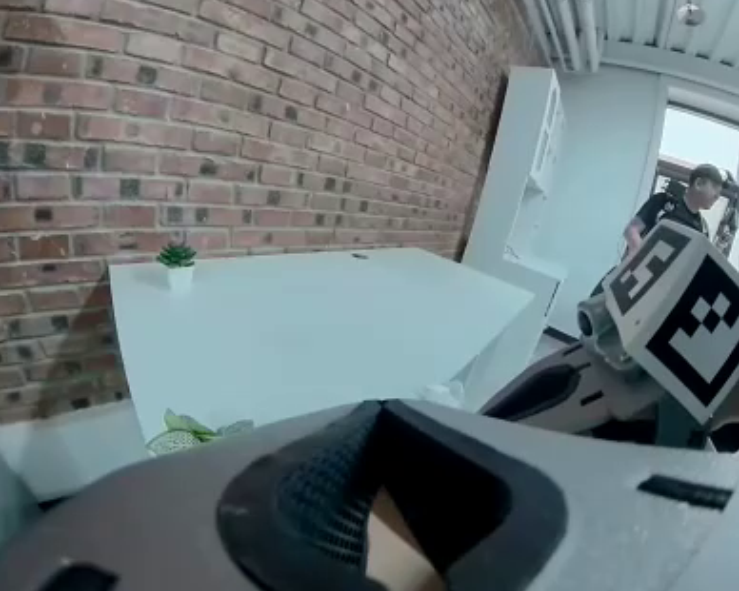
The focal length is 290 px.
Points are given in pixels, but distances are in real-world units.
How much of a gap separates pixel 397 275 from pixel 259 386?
2.113 ft

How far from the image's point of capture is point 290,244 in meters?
0.874

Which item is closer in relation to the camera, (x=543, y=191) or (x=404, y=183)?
(x=404, y=183)

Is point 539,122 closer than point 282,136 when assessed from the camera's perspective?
No

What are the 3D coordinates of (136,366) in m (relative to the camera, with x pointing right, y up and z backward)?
(-0.297, -0.098, -0.312)

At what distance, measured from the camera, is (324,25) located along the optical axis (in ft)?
1.967

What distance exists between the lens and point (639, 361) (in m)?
0.095

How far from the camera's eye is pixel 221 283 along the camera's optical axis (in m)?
0.596

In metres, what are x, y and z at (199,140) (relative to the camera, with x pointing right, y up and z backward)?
(-0.394, 0.345, -0.545)

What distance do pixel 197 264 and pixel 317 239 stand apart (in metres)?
0.404

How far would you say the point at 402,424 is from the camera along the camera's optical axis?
0.310ft

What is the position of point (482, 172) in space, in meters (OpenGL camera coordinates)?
(0.745, 0.796, -1.697)

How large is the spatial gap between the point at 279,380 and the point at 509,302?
82.2 centimetres

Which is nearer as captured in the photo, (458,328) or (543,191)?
(458,328)

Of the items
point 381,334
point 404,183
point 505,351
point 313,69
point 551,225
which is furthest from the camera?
point 551,225

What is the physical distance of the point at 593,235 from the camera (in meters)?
2.228

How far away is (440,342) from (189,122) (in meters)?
0.730

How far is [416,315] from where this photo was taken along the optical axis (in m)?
0.683

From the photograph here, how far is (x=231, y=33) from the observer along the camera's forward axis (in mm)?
464

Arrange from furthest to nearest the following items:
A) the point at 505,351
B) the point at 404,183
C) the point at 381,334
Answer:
1. the point at 505,351
2. the point at 404,183
3. the point at 381,334

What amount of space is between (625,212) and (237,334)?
309.5cm

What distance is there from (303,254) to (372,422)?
86.8cm

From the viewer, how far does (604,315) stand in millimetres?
147
